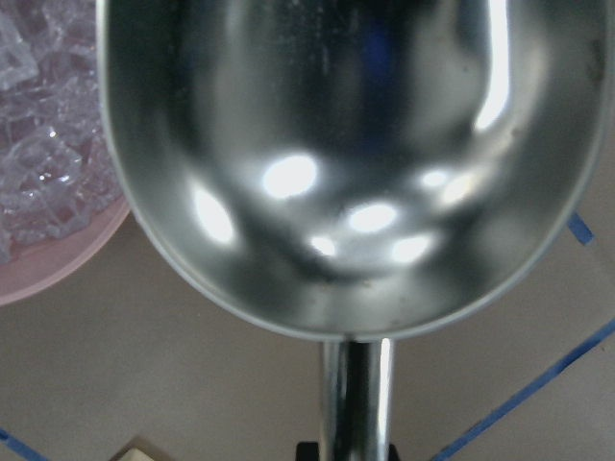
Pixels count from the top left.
> Which is the closer of the two, point x=100, y=369 or point x=337, y=14?
point x=337, y=14
> Which is the closer of the two, point x=458, y=444 or point x=298, y=332?
point x=298, y=332
> Which is the closer of the two, point x=46, y=256 or point x=95, y=365?
point x=46, y=256
> Work out how far point x=64, y=287 is from the camera's viewpoint. (Unit: m) Just the number.
0.288
> Point x=458, y=444 to point x=95, y=365, how far? (Unit: m) Just the number.
0.281
> What's the length of the vector from point x=64, y=287 to point x=298, y=332? (Unit: m) Just the number.
0.242
